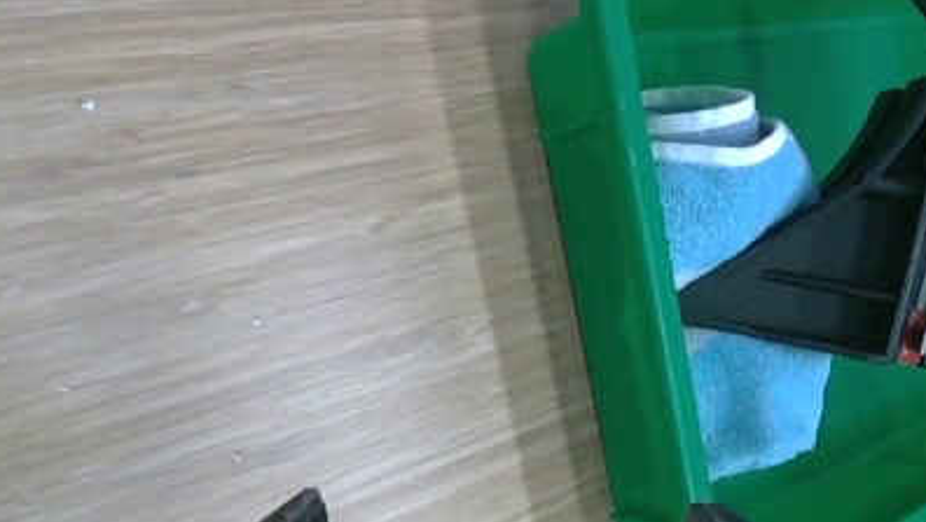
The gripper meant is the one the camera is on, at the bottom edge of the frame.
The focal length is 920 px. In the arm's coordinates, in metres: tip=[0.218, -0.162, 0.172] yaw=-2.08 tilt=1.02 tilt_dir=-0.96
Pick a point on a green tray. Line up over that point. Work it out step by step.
Green tray: pixel (814, 29)
Going straight down, the gripper lands at: (211, 454)
Error right in the picture: about 0.283 m
Error up in the picture: about 0.193 m
Picture right, in the arm's axes = (cos(yaw), sin(yaw)) = (cos(-2.08), sin(-2.08)) = (-0.487, -0.873)
Picture up, in the arm's axes = (-sin(yaw), cos(yaw)) = (0.873, -0.487)
Move = error right * picture right + error up * picture up = 0.283 * (-0.487, -0.873) + 0.193 * (0.873, -0.487) = (0.031, -0.341) m
Goal = tip + move = (0.218, -0.162) + (0.031, -0.341) = (0.249, -0.503) m
Length of the move = sqrt(0.031^2 + (-0.341)^2) = 0.342 m
Already lined up (within 0.02 m)? 0.342 >= 0.02, so no
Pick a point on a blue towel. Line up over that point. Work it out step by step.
Blue towel: pixel (730, 167)
Going straight down, the gripper lands at: (211, 454)
Error right in the picture: about 0.162 m
Error up in the picture: about 0.098 m
Picture right, in the arm's axes = (cos(yaw), sin(yaw)) = (cos(-2.08), sin(-2.08)) = (-0.487, -0.873)
Picture up, in the arm's axes = (-sin(yaw), cos(yaw)) = (0.873, -0.487)
Move = error right * picture right + error up * picture up = 0.162 * (-0.487, -0.873) + 0.098 * (0.873, -0.487) = (0.007, -0.189) m
Goal = tip + move = (0.218, -0.162) + (0.007, -0.189) = (0.225, -0.351) m
Length of the move = sqrt(0.007^2 + (-0.189)^2) = 0.189 m
Already lined up (within 0.02 m)? 0.189 >= 0.02, so no
